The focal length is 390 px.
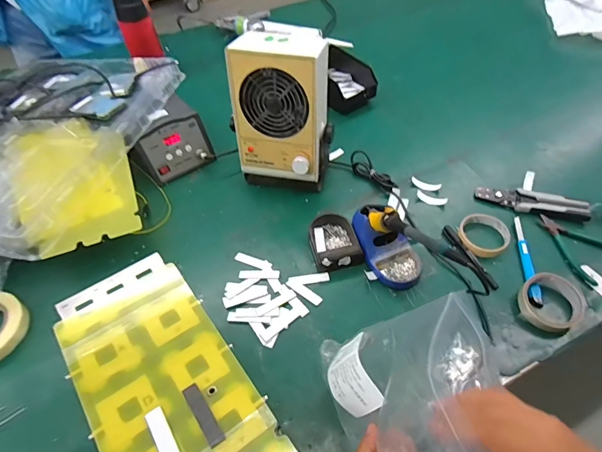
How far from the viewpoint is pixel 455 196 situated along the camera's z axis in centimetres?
71.6

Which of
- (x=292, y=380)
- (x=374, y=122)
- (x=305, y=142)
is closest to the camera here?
(x=292, y=380)

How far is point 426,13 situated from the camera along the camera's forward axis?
3.875ft

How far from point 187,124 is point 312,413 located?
0.550 m

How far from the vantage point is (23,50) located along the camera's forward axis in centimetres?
134.5

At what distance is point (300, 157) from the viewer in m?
0.663

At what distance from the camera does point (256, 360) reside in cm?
53.7

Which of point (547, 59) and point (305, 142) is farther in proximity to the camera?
point (547, 59)

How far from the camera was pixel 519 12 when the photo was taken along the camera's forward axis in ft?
3.725

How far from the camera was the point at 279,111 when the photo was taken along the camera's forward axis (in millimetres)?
637

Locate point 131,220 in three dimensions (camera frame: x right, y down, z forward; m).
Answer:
(-0.266, -0.007, 0.648)

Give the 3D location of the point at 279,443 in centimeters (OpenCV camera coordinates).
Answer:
(-1.9, 19.7, 34.4)

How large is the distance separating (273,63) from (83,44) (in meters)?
0.958

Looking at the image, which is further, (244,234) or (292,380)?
(244,234)

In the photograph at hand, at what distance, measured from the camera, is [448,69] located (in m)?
1.005

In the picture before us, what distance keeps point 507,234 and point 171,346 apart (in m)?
0.545

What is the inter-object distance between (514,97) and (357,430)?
2.692 feet

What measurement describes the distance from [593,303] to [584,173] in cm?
30.5

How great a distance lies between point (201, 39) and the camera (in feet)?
3.607

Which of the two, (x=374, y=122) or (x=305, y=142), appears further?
(x=374, y=122)

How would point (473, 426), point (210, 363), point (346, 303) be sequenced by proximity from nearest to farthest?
point (473, 426)
point (210, 363)
point (346, 303)

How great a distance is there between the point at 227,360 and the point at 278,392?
14.6 centimetres

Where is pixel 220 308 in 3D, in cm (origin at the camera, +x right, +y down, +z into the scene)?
(-11.8, 12.5, 59.1)
